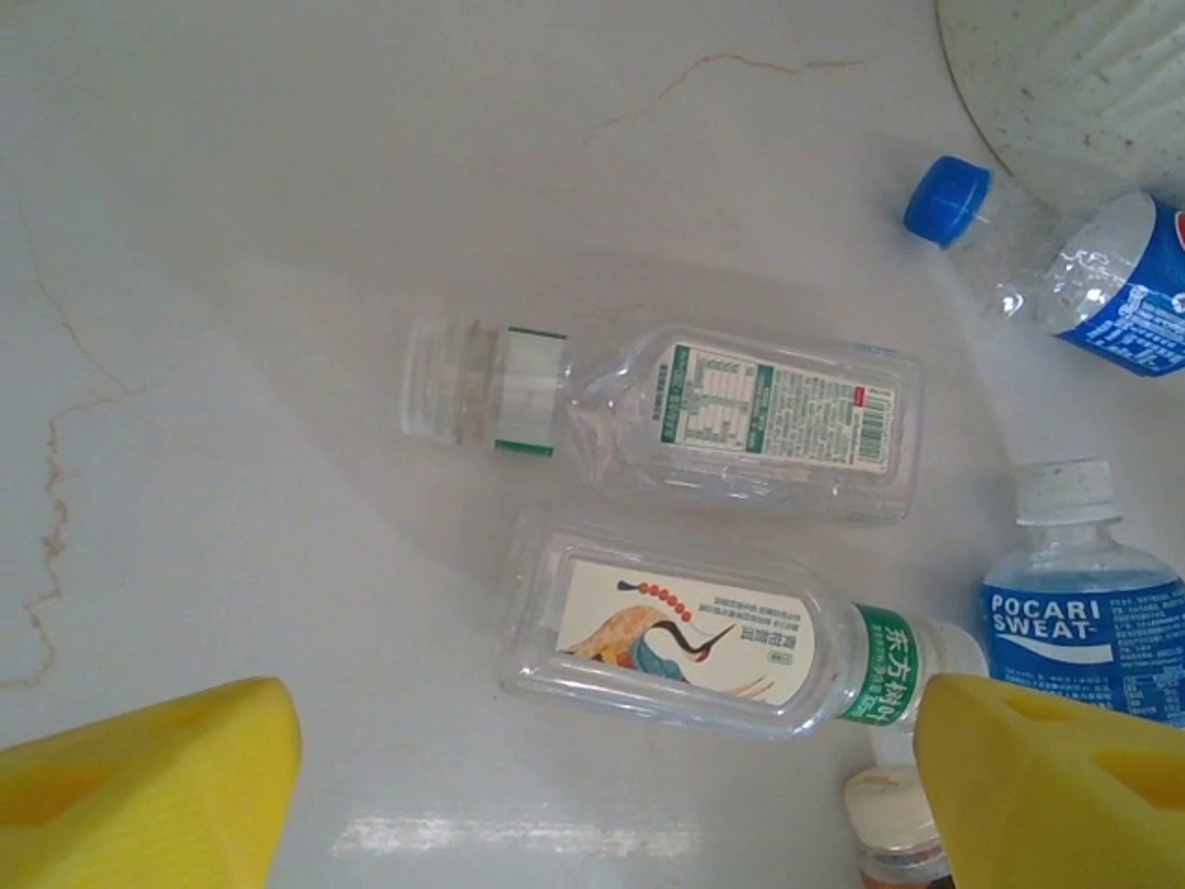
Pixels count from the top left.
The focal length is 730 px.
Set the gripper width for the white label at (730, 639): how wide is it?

Roughly 28 millimetres.

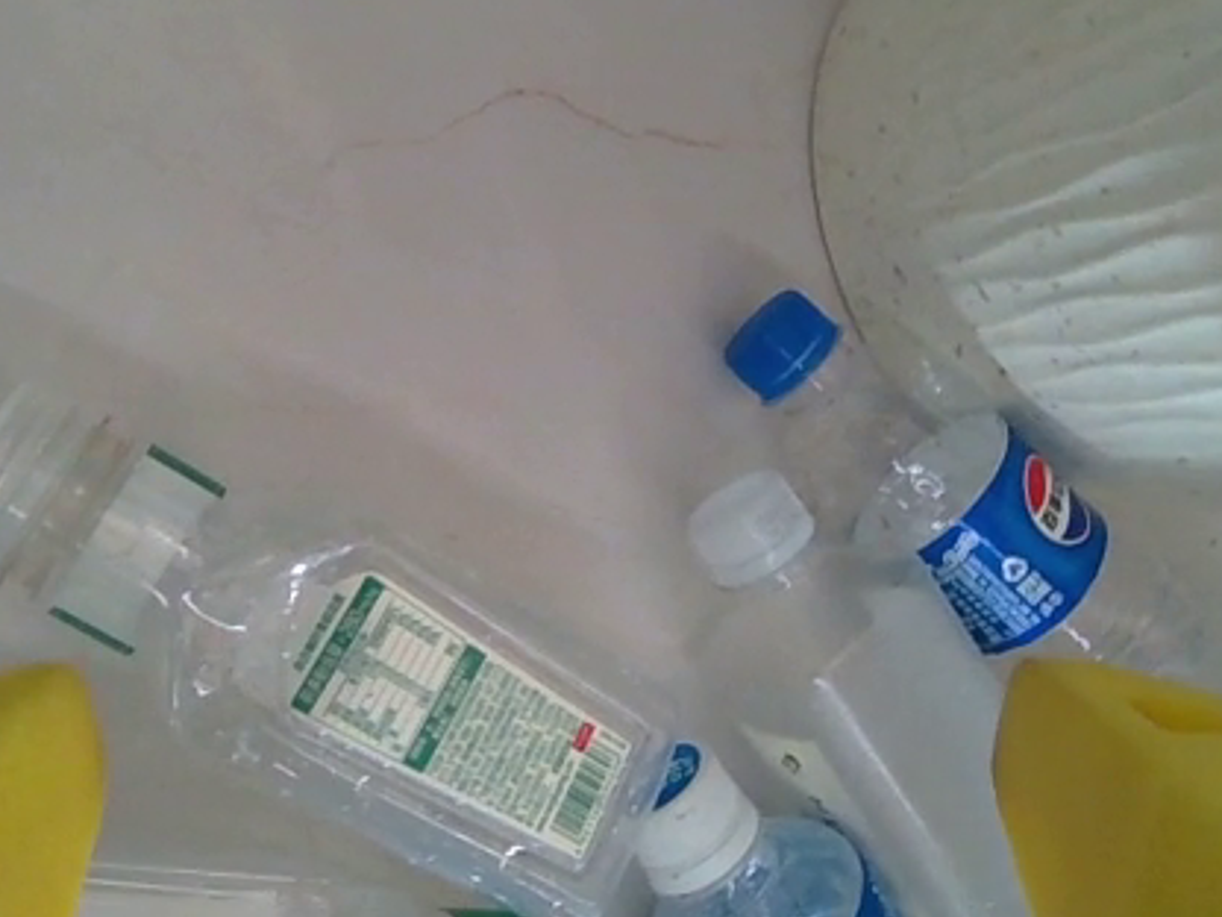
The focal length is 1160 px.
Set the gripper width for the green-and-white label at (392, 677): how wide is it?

Roughly 27 millimetres.

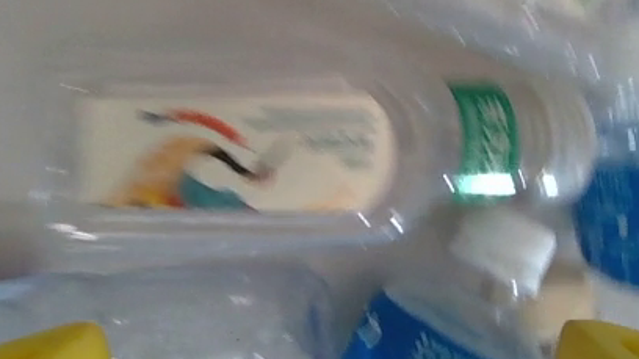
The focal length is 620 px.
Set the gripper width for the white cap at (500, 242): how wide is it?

Roughly 31 millimetres.

